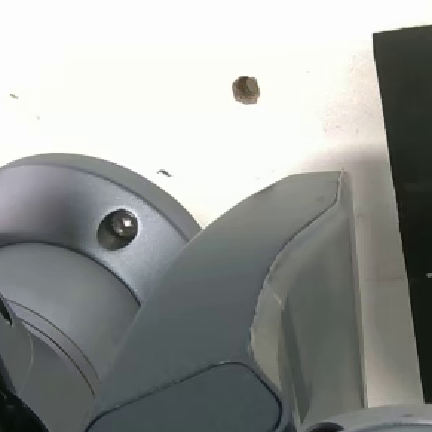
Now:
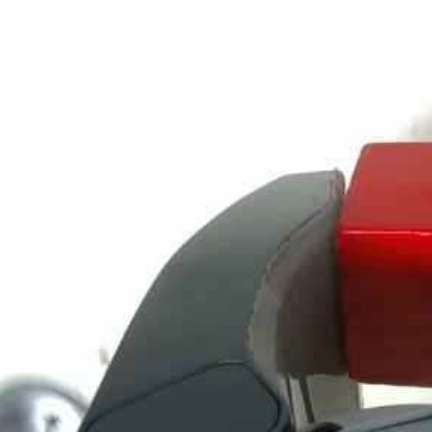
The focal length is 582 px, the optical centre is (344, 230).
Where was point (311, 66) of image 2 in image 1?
out of view
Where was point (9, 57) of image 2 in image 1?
out of view
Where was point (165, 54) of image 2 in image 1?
out of view
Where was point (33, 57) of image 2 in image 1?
out of view
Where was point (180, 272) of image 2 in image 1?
on the gripper
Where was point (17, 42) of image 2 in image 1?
out of view
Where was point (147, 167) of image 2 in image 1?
out of view
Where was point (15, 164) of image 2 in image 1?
out of view
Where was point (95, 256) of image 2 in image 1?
out of view
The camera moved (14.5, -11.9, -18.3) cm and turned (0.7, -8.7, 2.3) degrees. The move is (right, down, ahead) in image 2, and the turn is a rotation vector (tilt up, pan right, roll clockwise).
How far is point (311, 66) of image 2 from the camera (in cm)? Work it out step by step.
In image 1: out of view, so can't triangulate
Estimated depth ≈ 25.0 cm
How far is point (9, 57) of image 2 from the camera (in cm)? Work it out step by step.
In image 1: out of view, so can't triangulate
Estimated depth ≈ 28.2 cm
